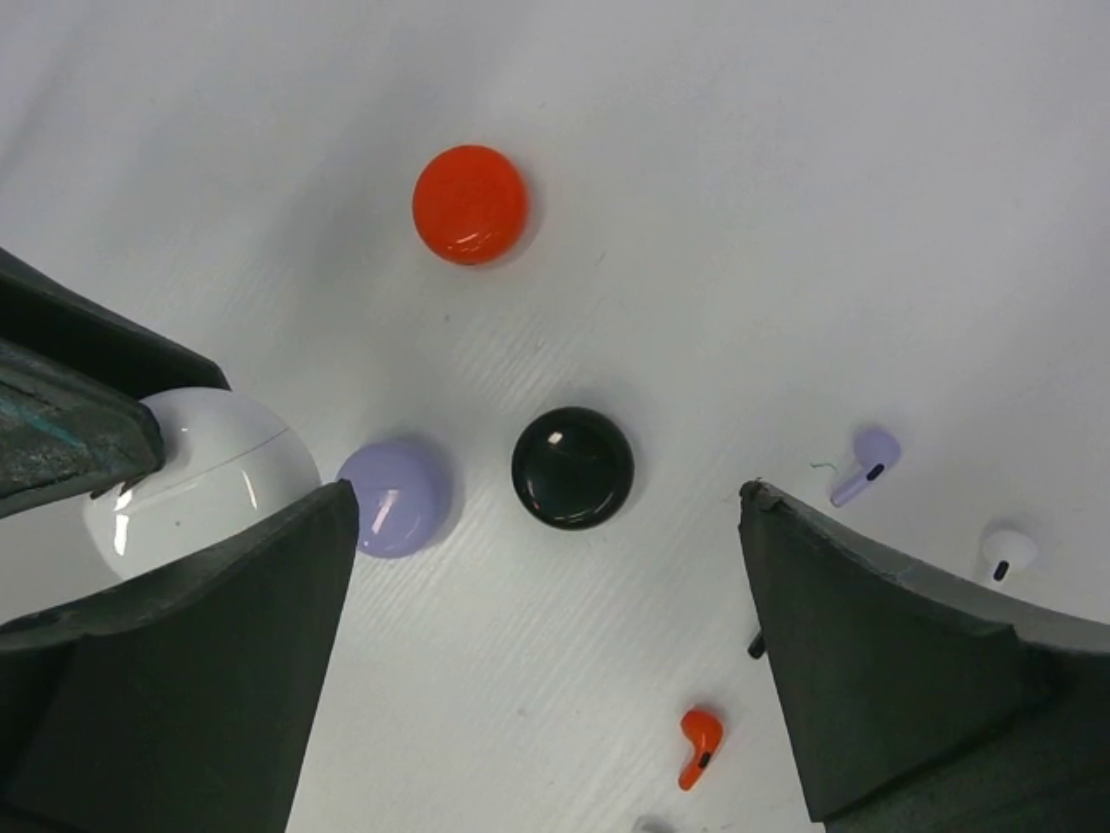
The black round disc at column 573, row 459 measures 48 mm across.
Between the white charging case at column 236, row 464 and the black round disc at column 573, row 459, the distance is 149 mm.
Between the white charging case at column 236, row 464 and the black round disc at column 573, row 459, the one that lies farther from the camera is the black round disc.
